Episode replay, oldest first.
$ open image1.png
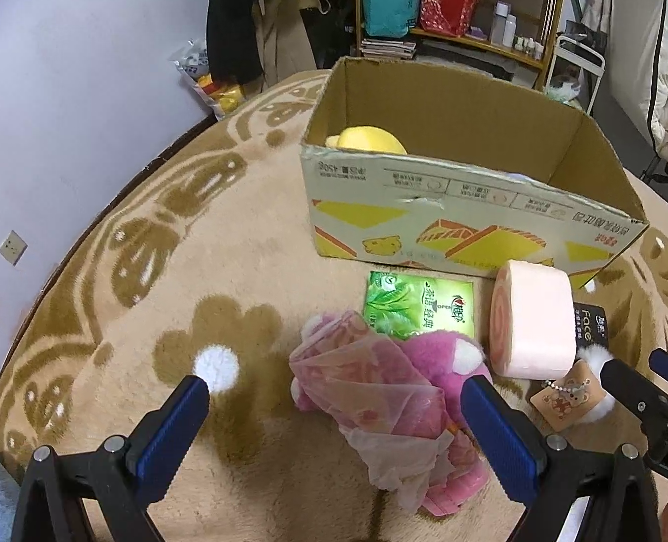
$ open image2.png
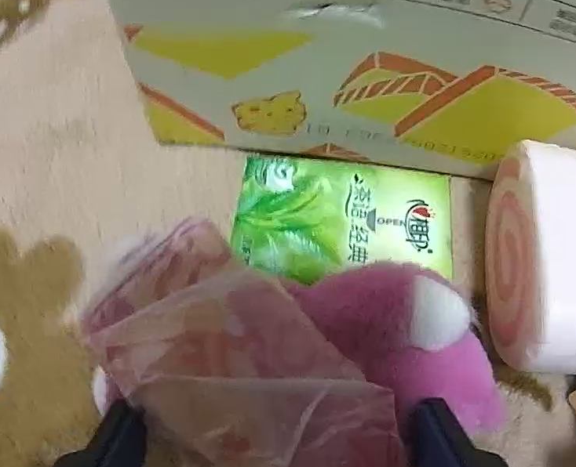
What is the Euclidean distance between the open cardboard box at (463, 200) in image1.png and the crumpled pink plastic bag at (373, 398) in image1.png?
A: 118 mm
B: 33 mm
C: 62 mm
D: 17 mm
A
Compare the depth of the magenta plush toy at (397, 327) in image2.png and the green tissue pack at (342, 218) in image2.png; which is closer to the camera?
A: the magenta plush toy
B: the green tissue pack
A
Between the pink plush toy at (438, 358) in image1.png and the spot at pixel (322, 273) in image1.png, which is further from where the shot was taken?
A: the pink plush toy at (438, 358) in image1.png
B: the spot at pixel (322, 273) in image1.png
B
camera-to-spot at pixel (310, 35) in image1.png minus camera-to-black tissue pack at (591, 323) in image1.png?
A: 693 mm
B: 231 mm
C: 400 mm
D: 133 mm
A
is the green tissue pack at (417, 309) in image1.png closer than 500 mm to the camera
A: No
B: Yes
B
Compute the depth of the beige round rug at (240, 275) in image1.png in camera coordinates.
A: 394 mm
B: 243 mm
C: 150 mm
B
